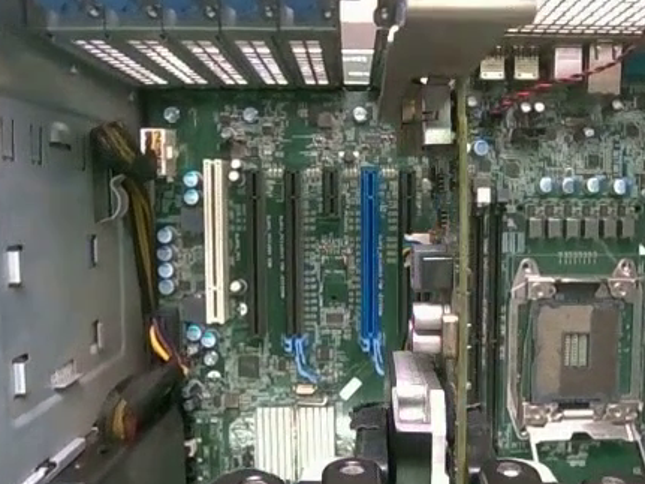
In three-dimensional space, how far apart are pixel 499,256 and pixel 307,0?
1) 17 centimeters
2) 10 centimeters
1
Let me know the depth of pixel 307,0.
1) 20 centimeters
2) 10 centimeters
1
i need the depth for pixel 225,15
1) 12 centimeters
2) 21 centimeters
2
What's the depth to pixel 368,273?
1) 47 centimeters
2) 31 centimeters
2
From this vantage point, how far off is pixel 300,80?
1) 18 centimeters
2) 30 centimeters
2
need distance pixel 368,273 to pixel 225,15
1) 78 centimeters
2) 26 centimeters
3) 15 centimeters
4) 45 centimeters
3
